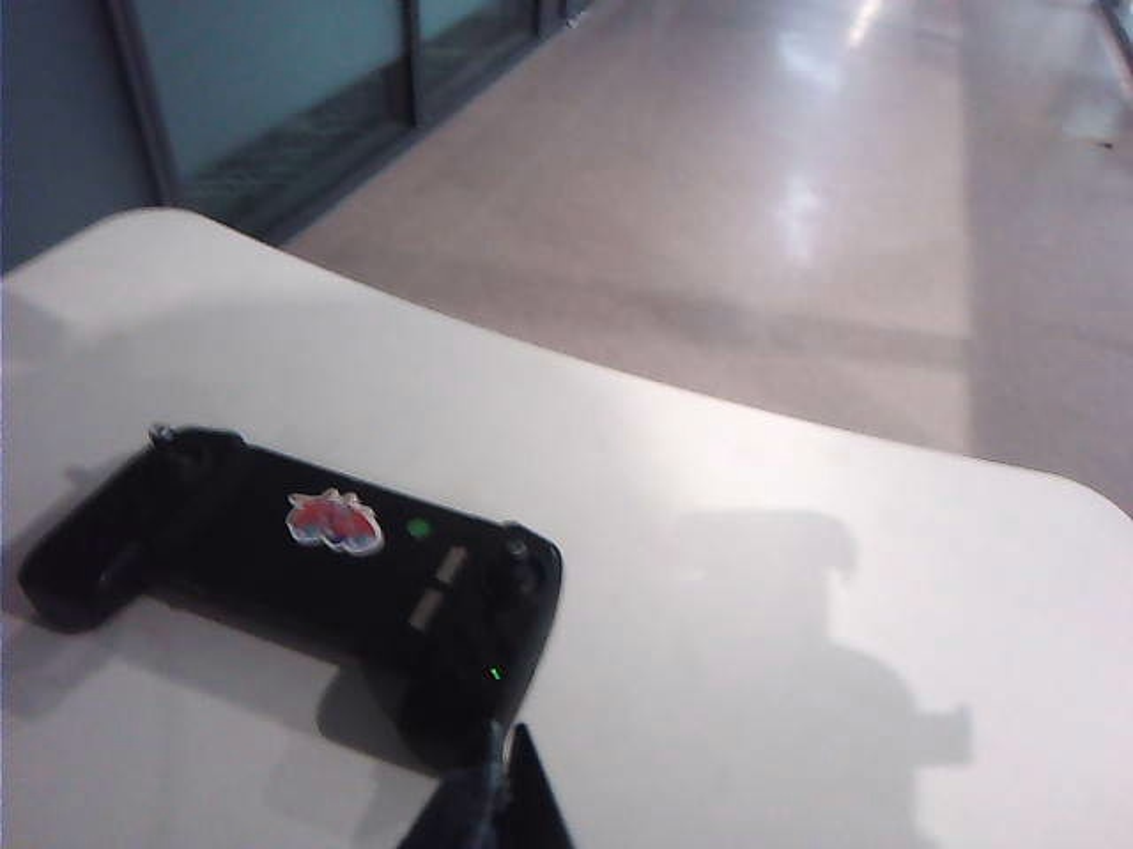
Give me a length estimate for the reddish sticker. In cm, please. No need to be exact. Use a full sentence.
Measured along its longest side, the reddish sticker is about 4 cm.
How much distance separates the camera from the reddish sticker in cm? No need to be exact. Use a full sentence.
The photo places the reddish sticker at a depth of 38 cm.
